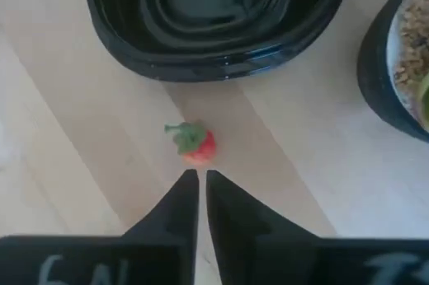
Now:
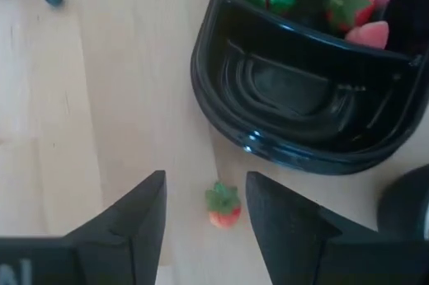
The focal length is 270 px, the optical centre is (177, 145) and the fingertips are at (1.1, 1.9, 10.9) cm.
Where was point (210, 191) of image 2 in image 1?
[178, 135]
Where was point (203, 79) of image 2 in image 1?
[122, 45]
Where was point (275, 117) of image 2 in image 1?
[226, 31]
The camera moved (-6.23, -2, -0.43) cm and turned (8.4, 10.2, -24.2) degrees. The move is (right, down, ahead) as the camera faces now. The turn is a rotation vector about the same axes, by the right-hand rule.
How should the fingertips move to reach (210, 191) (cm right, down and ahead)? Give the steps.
Same point in image 1: (178, 135)
Lens distortion: small
Without the rotation = (178, 135) rotated by (-8.4, -10.2, 24.2) degrees = (126, 165)
Shift in x = 126 - 210 = -84 px
Pixels from centre = 126 - 177 = -51 px
Depth = (focal length * move right - pixels from centre * move ahead) / shift = (270 * (-6.23) - (-51) * (-0.43)) / (-84) = (-1682.1 - 21.93) / (-84) = -1704.03 / (-84) = 20.3 cm
Right of the camera = (x - centre x) * depth / focal length = (210 - 177) * 20.3 / 270 = 2.5 cm
Down from the camera = (y - centre y) * depth / focal length = (191 - 145) * 20.3 / 270 = 3.5 cm
From the fingertips = (right, down, depth) - fingertips = (2.5, 3.5, 20.3) - (1.1, 1.9, 10.9) = (1.4, 1.6, 9.4) cm
Between the fingers? no
